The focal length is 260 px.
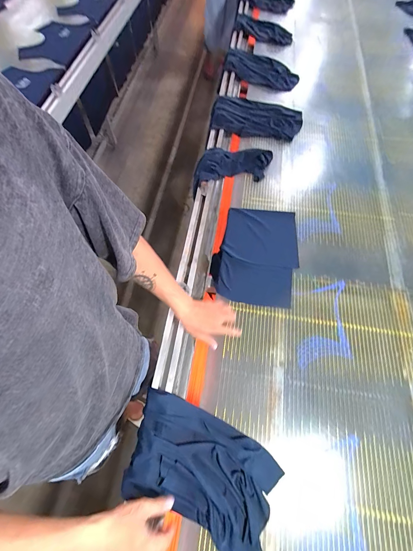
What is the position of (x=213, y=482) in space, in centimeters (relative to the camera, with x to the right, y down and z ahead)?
(1.5, 43.3, 53.5)

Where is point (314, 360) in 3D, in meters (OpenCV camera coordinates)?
(0.277, 0.221, 0.673)

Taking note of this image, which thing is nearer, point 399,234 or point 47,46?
point 399,234

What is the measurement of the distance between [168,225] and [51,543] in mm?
1761

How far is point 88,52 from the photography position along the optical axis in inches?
51.58

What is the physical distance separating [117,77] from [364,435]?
2154mm

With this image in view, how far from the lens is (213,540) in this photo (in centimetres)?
49.8

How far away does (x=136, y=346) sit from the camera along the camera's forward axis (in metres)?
0.596

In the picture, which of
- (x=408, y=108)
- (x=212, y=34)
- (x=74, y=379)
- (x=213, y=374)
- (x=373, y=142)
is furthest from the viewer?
(x=212, y=34)

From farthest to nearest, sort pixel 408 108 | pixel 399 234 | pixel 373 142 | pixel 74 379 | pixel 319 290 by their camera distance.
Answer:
1. pixel 408 108
2. pixel 373 142
3. pixel 399 234
4. pixel 319 290
5. pixel 74 379

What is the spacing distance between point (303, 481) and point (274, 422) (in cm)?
12.0

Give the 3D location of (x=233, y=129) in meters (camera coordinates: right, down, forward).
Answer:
(0.106, -0.586, 1.063)

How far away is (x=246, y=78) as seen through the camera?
1219mm

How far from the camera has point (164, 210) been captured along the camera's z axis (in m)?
1.974

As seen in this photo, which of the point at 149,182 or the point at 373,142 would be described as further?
the point at 149,182

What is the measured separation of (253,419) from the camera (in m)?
0.605

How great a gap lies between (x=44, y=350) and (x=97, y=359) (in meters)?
0.110

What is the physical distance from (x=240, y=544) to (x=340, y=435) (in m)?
0.306

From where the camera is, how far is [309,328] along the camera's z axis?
71.4 cm

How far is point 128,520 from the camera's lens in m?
0.424

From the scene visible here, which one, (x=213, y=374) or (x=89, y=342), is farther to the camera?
(x=213, y=374)

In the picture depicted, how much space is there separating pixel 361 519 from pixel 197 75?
8.170ft

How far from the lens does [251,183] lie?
3.069 ft
